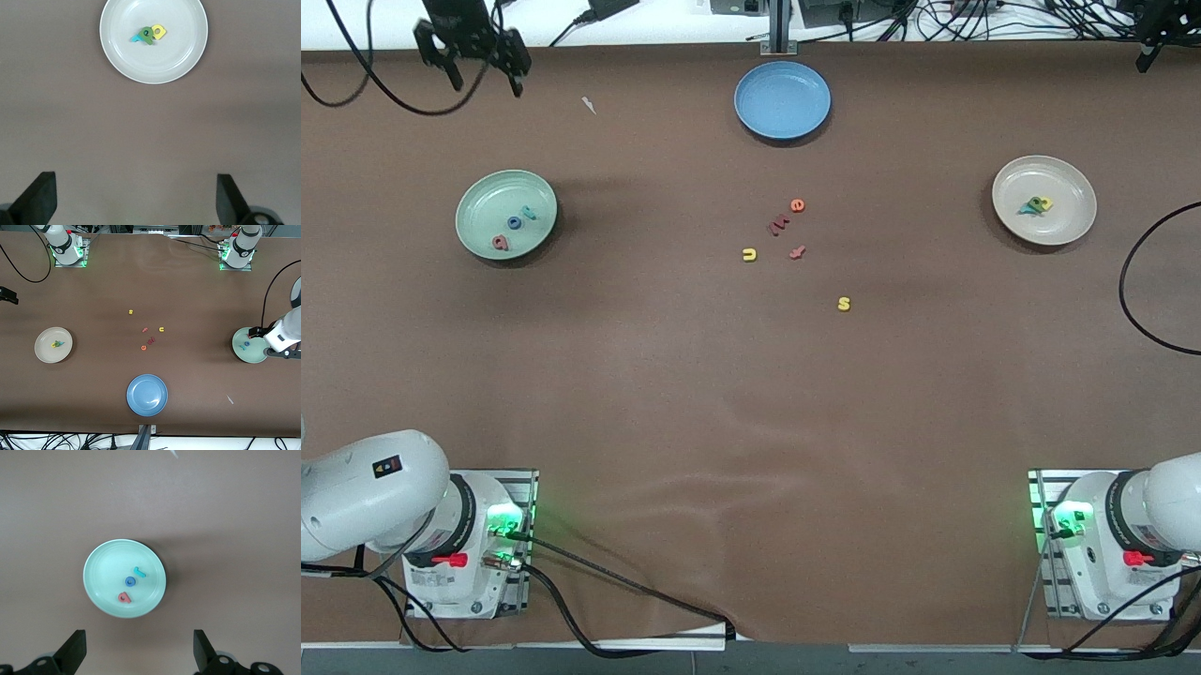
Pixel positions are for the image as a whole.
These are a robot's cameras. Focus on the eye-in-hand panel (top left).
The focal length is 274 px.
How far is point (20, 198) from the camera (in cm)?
12.1
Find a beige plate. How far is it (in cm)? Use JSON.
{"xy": [134, 1], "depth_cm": 50.5}
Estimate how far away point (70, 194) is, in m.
0.631
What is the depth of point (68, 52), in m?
0.538
